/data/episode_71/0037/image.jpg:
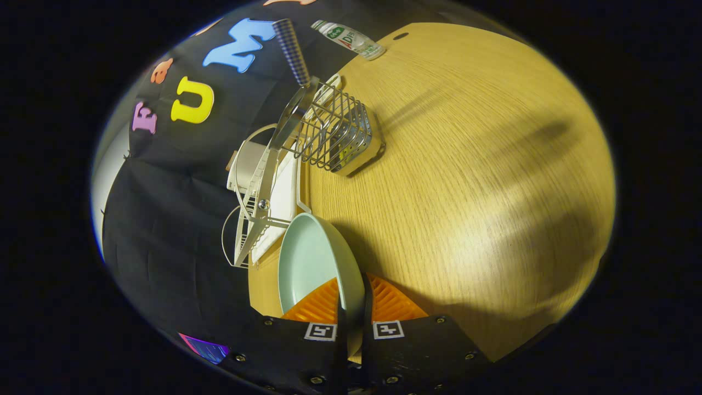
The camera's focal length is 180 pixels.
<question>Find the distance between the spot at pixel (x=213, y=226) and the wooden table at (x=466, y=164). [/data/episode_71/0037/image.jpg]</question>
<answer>approximately 112.1 cm</answer>
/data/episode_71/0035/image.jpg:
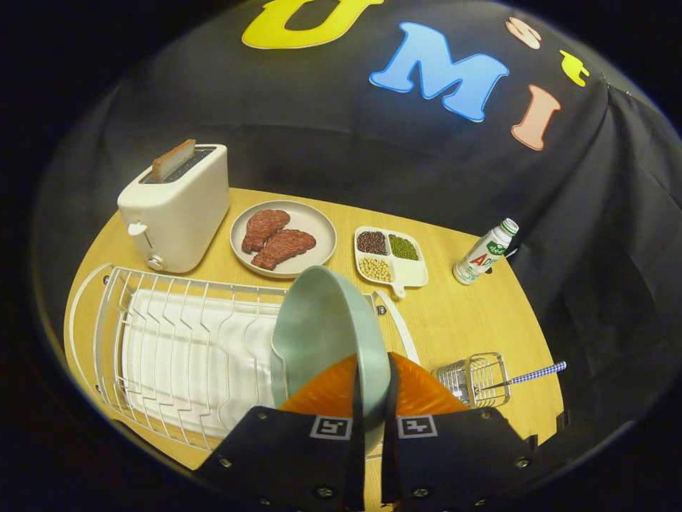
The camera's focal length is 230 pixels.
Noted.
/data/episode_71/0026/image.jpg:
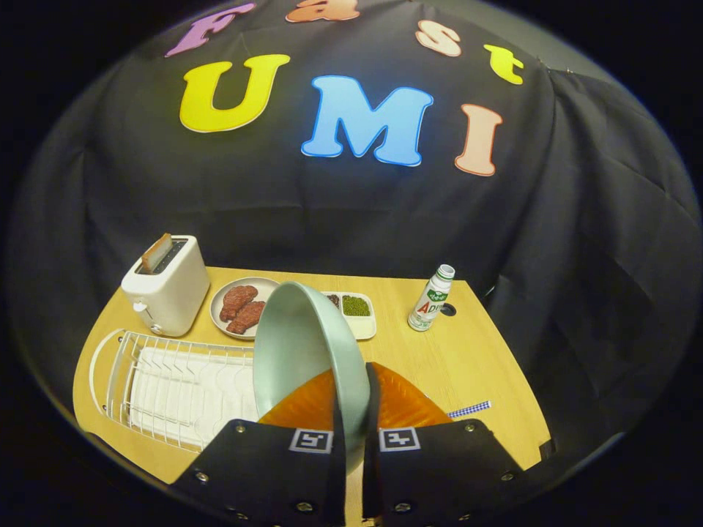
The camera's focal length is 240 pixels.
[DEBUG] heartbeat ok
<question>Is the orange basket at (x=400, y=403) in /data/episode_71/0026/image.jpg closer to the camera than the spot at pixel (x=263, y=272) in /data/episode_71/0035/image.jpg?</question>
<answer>yes</answer>
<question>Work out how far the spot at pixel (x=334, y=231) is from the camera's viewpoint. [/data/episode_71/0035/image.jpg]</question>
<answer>approximately 44.5 cm</answer>
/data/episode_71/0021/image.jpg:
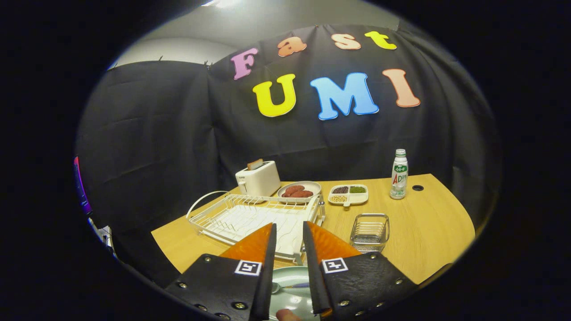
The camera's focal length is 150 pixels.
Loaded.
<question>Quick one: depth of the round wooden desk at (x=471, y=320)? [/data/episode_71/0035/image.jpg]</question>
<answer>approximately 39.5 cm</answer>
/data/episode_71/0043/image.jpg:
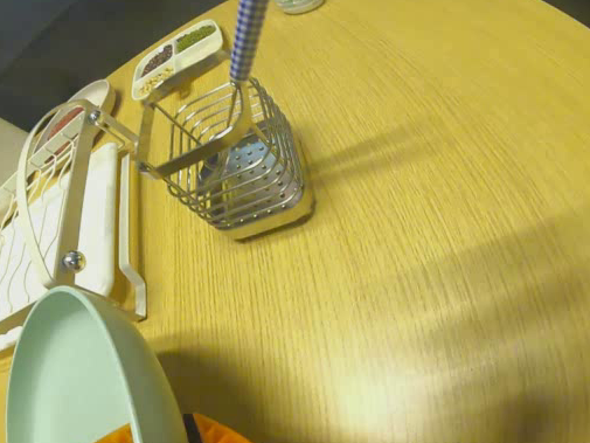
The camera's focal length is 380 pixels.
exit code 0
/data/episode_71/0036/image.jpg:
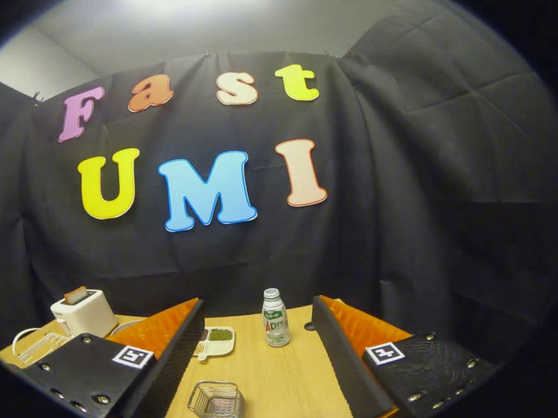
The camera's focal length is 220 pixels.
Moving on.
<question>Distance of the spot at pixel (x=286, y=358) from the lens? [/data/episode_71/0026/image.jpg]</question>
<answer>approximately 21.8 cm</answer>
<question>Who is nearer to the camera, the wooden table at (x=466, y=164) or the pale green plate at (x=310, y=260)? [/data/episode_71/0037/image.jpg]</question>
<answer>the wooden table</answer>
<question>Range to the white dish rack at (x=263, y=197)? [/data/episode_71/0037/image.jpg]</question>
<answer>approximately 21.9 cm</answer>
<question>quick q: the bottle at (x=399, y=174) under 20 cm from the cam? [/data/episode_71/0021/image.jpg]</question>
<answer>no</answer>
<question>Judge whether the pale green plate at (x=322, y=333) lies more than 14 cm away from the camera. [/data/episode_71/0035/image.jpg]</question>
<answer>yes</answer>
